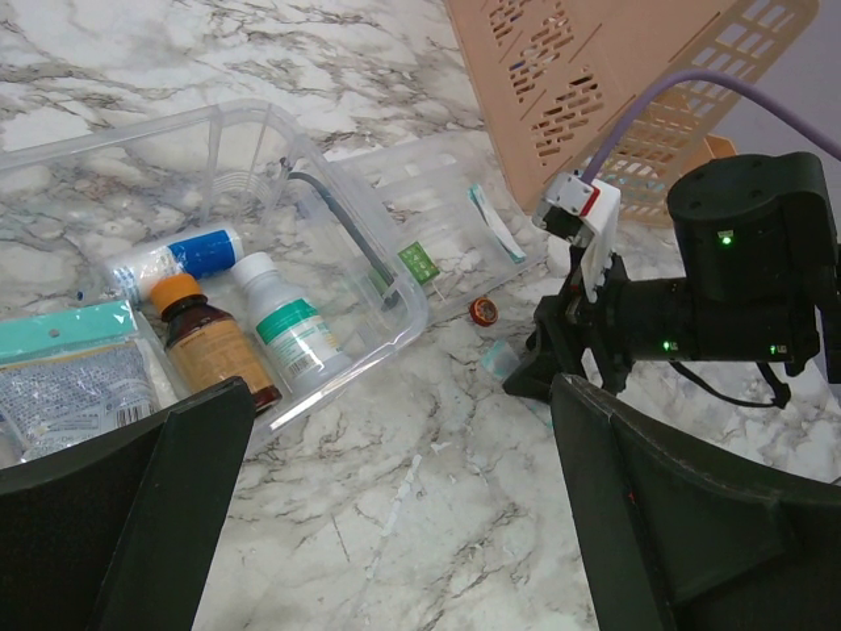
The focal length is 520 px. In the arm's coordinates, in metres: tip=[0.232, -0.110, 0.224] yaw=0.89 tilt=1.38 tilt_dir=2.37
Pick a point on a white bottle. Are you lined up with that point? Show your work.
White bottle: pixel (302, 347)
Where the gripper would land, going straight down: (258, 496)
Error right in the image ≈ 0.007 m
Error up in the image ≈ 0.084 m
Image right, in the arm's axes = (cos(yaw), sin(yaw)) = (cos(0.89), sin(0.89)) = (0.629, 0.777)
Image up, in the arm's axes = (-sin(yaw), cos(yaw)) = (-0.777, 0.629)
Move = error right × image right + error up × image up = 0.007 × (0.629, 0.777) + 0.084 × (-0.777, 0.629) = (-0.061, 0.058) m
New position = tip + move = (0.232, -0.110) + (-0.061, 0.058) = (0.171, -0.052) m
Distance to move = √((-0.061)² + 0.058²) = 0.084 m
Lined up (within 0.02 m)? 0.084 ≥ 0.02, so no
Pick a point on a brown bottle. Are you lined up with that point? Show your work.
Brown bottle: pixel (208, 349)
Where the gripper would land, going straight down: (258, 496)
Error right in the image ≈ -0.048 m
Error up in the image ≈ 0.072 m
Image right, in the arm's axes = (cos(yaw), sin(yaw)) = (cos(0.89), sin(0.89)) = (0.629, 0.777)
Image up, in the arm's axes = (-sin(yaw), cos(yaw)) = (-0.777, 0.629)
Move = error right × image right + error up × image up = -0.048 × (0.629, 0.777) + 0.072 × (-0.777, 0.629) = (-0.086, 0.008) m
New position = tip + move = (0.232, -0.110) + (-0.086, 0.008) = (0.146, -0.102) m
Distance to move = √((-0.086)² + 0.008²) = 0.086 m
Lined up (within 0.02 m)? 0.086 ≥ 0.02, so no
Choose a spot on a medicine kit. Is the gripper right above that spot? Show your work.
Medicine kit: pixel (325, 262)
Where the gripper would land, going straight down: (258, 496)
Error right in the image ≈ 0.026 m
Error up in the image ≈ 0.181 m
Image right, in the arm's axes = (cos(yaw), sin(yaw)) = (cos(0.89), sin(0.89)) = (0.629, 0.777)
Image up, in the arm's axes = (-sin(yaw), cos(yaw)) = (-0.777, 0.629)
Move = error right × image right + error up × image up = 0.026 × (0.629, 0.777) + 0.181 × (-0.777, 0.629) = (-0.124, 0.134) m
New position = tip + move = (0.232, -0.110) + (-0.124, 0.134) = (0.108, 0.024) m
Distance to move = √((-0.124)² + 0.134²) = 0.183 m
Lined up (within 0.02 m)? 0.183 ≥ 0.02, so no
